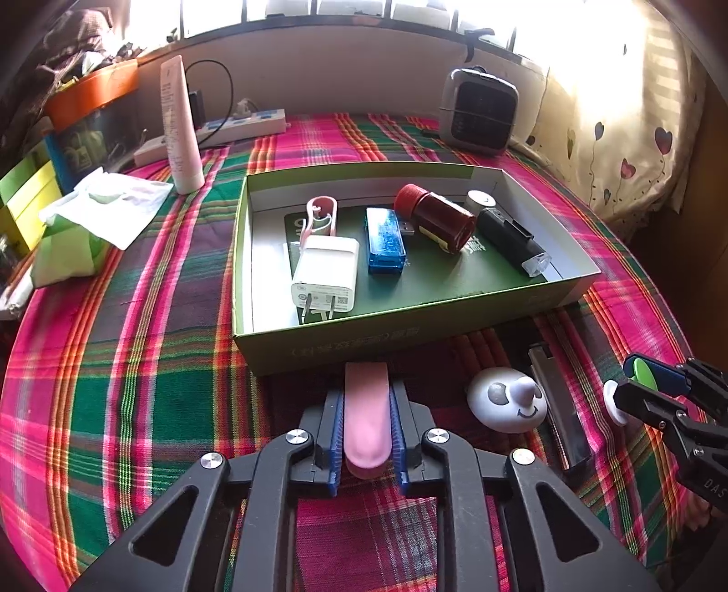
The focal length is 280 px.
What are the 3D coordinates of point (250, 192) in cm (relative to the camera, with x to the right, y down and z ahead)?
(-8.7, -9.1, 19.2)

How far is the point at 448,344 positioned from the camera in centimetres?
14.7

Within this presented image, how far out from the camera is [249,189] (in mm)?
189

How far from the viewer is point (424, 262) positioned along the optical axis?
0.601 feet

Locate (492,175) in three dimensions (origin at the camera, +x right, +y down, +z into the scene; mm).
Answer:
(130, -134, 235)

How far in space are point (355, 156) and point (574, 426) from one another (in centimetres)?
32.5

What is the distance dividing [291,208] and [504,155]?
0.400 meters

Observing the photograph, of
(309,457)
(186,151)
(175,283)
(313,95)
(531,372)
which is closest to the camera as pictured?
(309,457)

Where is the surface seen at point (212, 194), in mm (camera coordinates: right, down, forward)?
(-143, -110, 223)

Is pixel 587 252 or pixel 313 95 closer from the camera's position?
pixel 587 252

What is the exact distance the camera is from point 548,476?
5.4cm

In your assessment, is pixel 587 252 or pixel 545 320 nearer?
pixel 545 320

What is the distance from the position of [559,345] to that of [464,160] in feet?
0.946

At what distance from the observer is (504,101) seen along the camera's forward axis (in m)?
0.285

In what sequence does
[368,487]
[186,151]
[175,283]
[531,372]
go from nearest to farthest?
[368,487]
[531,372]
[175,283]
[186,151]

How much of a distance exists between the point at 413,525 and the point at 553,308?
0.170 meters

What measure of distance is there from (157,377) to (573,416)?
22.8cm

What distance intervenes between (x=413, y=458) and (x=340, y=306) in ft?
0.298

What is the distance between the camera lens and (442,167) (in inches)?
8.65

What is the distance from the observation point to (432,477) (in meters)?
0.066

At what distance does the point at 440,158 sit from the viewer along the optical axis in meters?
0.319

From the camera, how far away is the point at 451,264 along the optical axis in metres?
0.185
